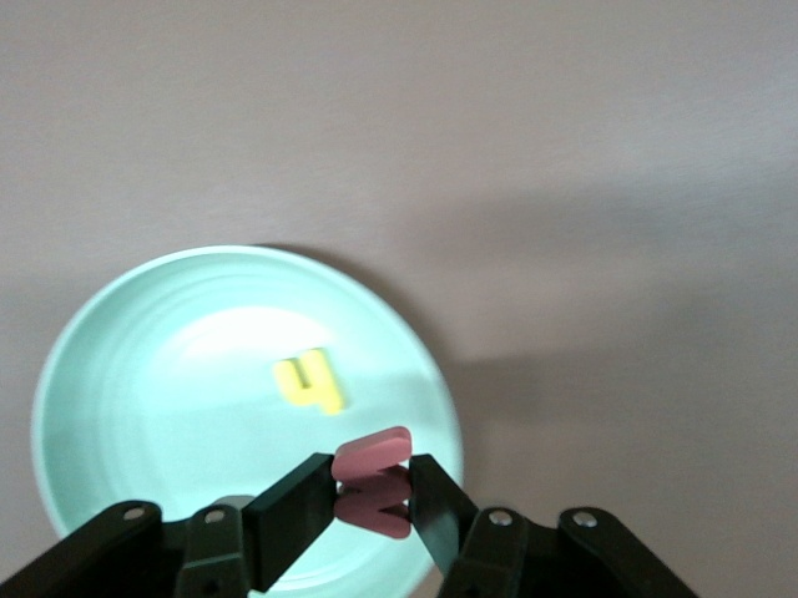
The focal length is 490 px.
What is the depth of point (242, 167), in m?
0.230
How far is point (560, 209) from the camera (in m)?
0.224
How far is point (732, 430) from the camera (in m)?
0.234
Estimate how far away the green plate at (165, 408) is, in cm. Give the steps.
Actual size ≈ 18.3 cm
Edges: (35, 405), (425, 351)
Apparent size = √((425 - 35)² + (405 - 351)²) = 394 px
Distance = focal length × actual size / apparent size = 490 × 18.3 / 394 = 22.8 cm
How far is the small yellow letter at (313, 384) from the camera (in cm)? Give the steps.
Actual size ≈ 2.4 cm
Edges: (285, 396), (333, 377)
Apparent size = √((333 - 285)² + (396 - 377)²) = 52 px
Distance = focal length × actual size / apparent size = 490 × 2.4 / 52 = 22.6 cm
